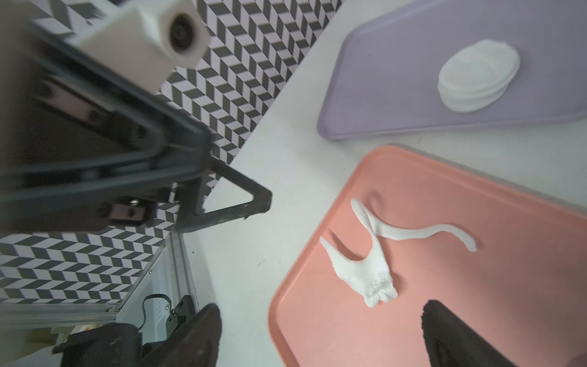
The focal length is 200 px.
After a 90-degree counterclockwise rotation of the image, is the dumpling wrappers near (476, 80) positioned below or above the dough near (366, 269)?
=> Above
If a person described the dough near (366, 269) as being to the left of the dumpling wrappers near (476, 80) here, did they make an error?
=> No
